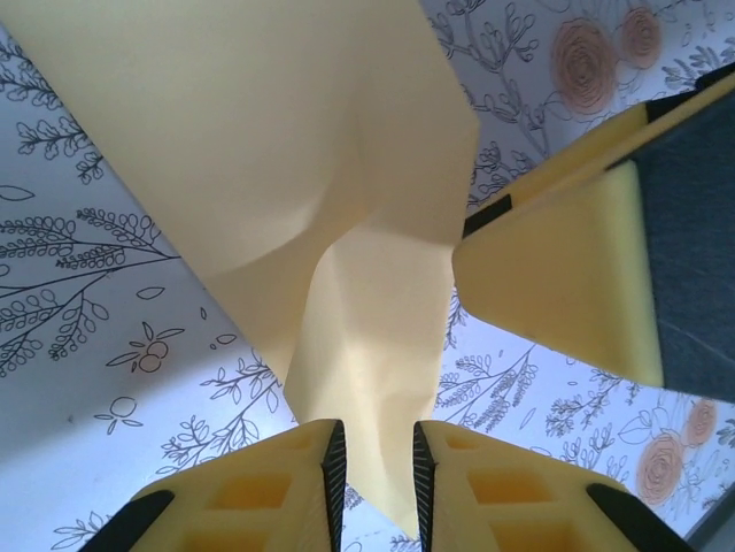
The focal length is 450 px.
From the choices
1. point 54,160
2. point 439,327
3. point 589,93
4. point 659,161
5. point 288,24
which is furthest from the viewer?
point 589,93

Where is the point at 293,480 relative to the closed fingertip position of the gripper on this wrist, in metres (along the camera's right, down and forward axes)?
(-0.013, -0.004, -0.027)

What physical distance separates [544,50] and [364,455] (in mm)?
165

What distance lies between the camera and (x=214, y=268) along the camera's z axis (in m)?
0.124

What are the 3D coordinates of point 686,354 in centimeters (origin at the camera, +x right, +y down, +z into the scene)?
(4.8, 1.2, 6.8)

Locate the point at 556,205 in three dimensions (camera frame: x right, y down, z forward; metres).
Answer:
(0.031, -0.012, 0.074)

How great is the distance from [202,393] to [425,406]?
0.076 metres

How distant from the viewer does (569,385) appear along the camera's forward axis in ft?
0.637

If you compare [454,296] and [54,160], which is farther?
[454,296]

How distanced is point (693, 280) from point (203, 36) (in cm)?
12.4

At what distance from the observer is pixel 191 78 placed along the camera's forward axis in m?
0.118

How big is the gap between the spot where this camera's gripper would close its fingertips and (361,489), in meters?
0.067

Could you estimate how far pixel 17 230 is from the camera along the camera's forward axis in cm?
10.4

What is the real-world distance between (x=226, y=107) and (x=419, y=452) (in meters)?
0.101

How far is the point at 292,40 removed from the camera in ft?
0.423

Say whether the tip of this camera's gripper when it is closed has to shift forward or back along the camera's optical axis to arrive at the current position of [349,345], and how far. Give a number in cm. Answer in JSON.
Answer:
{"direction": "forward", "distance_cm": 5.1}

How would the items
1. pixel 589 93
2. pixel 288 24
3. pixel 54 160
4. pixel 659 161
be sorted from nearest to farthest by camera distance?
pixel 659 161 < pixel 54 160 < pixel 288 24 < pixel 589 93

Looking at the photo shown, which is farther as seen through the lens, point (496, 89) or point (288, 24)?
point (496, 89)

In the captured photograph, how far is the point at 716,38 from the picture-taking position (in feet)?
0.732

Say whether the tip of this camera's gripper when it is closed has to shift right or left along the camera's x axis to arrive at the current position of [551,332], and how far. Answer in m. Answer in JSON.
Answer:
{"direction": "right", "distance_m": 0.031}

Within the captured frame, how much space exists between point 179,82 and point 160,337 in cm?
6.8

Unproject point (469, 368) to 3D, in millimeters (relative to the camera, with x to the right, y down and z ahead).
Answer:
(37, 34, 168)

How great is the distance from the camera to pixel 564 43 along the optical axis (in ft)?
0.581

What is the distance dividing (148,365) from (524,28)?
17.3 cm

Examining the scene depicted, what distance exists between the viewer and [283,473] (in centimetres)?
6.9

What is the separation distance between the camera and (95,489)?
4.53 inches

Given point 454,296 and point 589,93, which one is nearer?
point 454,296
